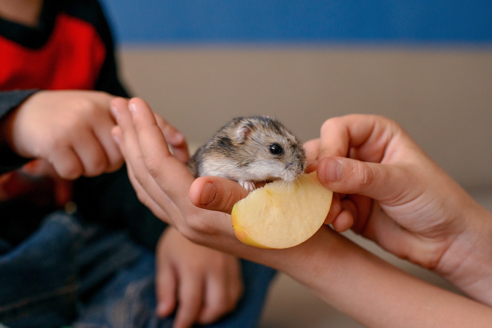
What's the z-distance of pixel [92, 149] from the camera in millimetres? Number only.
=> 382
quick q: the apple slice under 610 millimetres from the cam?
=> Yes
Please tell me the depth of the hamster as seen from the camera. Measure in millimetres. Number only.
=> 342
